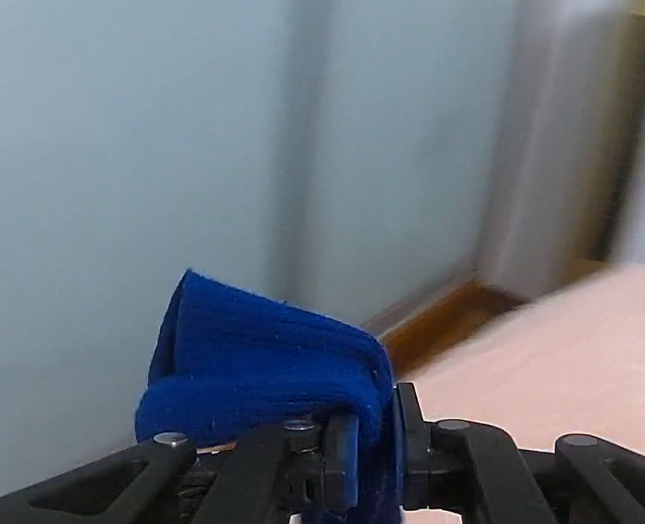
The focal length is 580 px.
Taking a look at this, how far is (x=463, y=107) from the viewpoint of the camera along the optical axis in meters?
1.139

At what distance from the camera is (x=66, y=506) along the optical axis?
0.075 meters

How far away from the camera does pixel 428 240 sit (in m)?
1.240

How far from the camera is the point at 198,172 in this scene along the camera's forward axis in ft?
2.404

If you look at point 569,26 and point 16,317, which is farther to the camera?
point 569,26

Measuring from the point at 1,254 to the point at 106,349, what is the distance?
0.212 meters

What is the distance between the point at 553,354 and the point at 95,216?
511 mm

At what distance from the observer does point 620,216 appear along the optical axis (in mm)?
1056

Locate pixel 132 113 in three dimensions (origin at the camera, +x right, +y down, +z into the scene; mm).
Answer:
(-220, -168, 625)

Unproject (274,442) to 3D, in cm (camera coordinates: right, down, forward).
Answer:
(-0.8, 3.0, 9.4)

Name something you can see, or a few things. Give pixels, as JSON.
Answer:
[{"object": "sleeve cuff", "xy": [265, 361]}]

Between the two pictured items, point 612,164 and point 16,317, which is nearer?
point 16,317

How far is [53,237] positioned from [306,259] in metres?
0.443

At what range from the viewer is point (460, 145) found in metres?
1.199

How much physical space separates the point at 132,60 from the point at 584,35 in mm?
1085

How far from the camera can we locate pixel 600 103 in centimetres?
103.6

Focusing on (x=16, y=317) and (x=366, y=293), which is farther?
(x=366, y=293)

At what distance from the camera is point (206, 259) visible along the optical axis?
799mm
